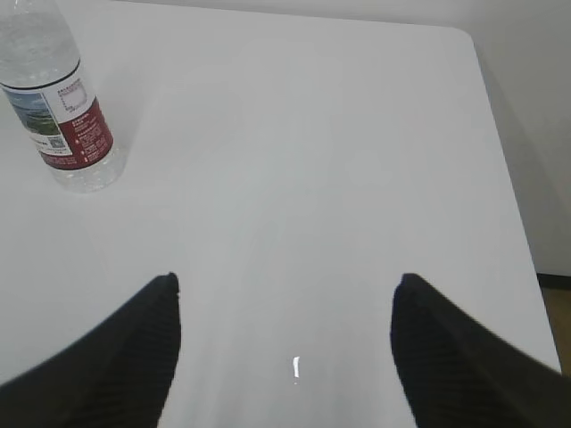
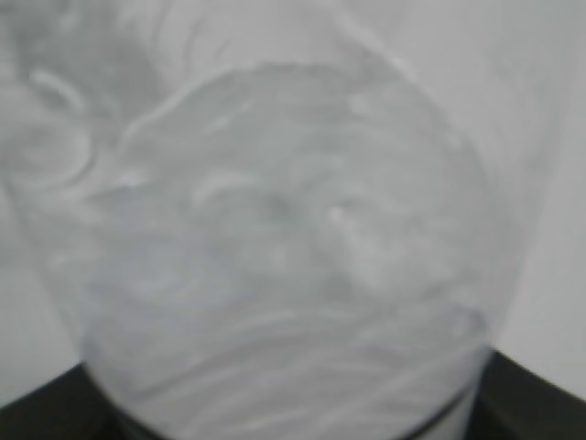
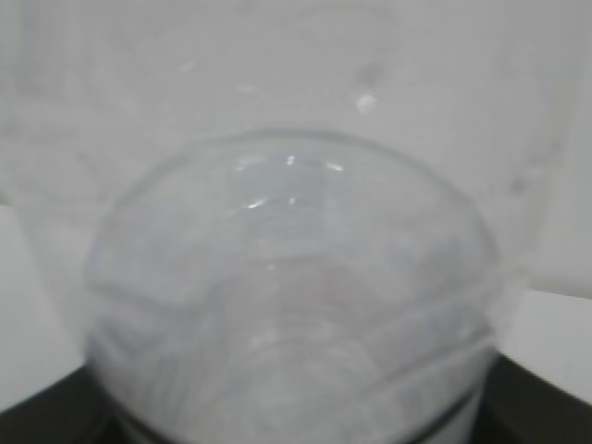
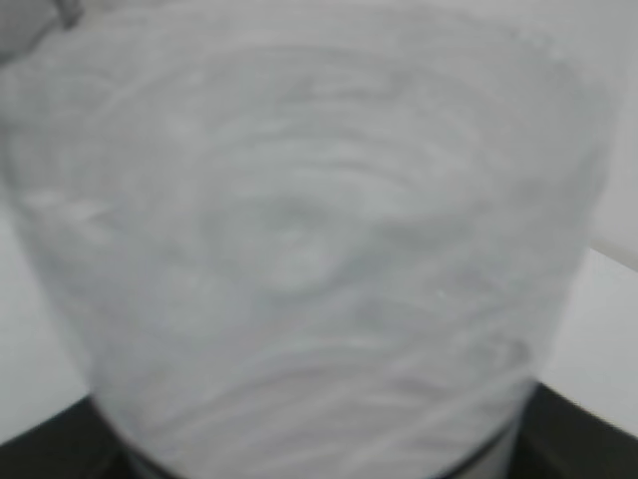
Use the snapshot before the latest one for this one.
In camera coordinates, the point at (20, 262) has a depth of 0.32 m.
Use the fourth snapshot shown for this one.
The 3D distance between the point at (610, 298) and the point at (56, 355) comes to 0.41 m.
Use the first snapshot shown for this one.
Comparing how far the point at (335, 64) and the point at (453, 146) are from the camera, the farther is the point at (335, 64).
